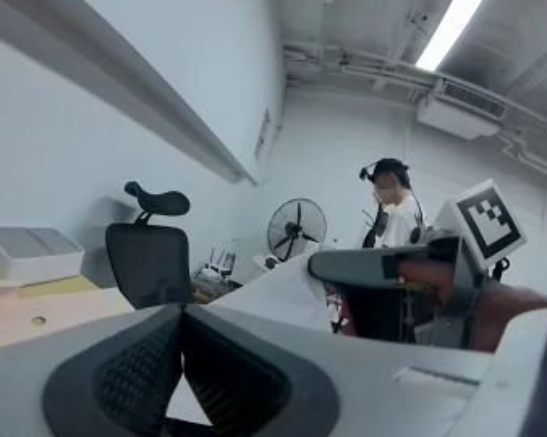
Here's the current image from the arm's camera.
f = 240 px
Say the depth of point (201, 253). About 240.3 centimetres.
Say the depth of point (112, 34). About 49.3 centimetres.
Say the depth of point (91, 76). About 58.7 centimetres.
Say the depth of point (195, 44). About 90.9 centimetres.
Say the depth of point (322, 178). About 378.9 centimetres.
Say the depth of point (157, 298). About 96.9 centimetres.
